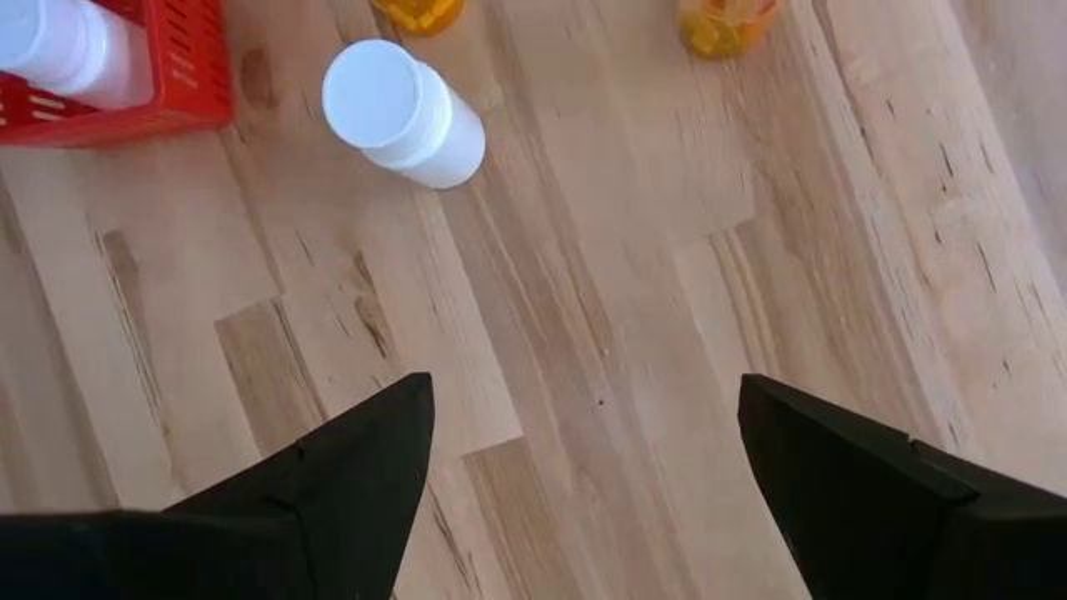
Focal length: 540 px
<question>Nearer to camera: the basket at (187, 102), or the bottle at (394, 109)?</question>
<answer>the bottle</answer>
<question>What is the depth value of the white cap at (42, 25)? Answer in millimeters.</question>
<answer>192 millimeters</answer>
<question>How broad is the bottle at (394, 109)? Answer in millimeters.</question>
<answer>36 millimeters</answer>
